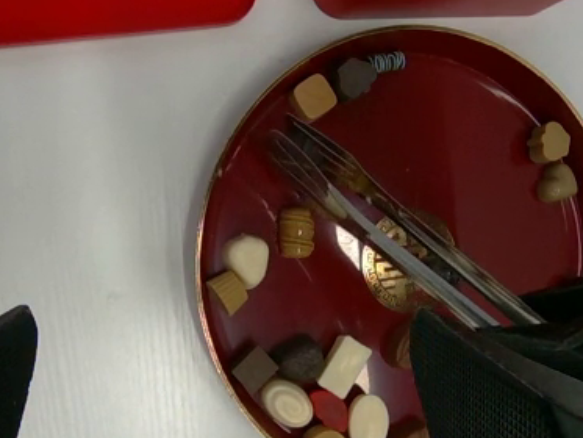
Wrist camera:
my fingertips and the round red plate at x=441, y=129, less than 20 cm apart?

no

